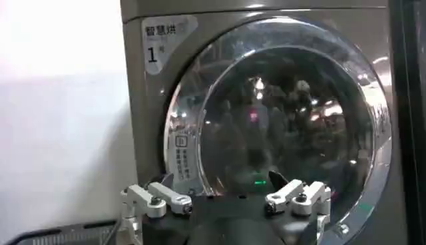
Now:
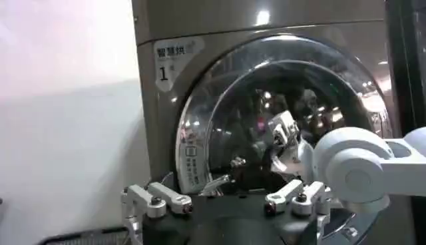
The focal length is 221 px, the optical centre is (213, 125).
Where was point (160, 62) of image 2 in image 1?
[149, 41]
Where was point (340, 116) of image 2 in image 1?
[336, 109]
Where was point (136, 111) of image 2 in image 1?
[121, 100]
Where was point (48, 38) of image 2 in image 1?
[25, 19]
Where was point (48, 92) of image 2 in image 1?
[26, 78]
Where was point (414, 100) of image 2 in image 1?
[411, 93]
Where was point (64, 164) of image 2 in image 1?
[43, 155]
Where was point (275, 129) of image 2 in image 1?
moved
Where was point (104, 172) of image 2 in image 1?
[87, 164]
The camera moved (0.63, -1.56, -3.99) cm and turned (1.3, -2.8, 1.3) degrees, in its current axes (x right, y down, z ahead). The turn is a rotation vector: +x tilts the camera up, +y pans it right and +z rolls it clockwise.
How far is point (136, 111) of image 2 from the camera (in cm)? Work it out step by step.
Same point in image 1: (121, 100)
Lens distortion: small
Corrected for the turn = (121, 100) rotated by (-1.3, 2.8, -1.3) degrees = (133, 107)
Parallax in y = 107 - 111 = -4 px, too small to triangulate
Depth ~ 124.0 cm
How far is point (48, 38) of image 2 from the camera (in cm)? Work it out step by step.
Same point in image 1: (25, 19)
Lens distortion: small
Corrected for the turn = (25, 19) rotated by (-1.3, 2.8, -1.3) degrees = (42, 33)
Parallax in x = 42 - 48 = -6 px, too small to triangulate
Depth ~ 123.2 cm
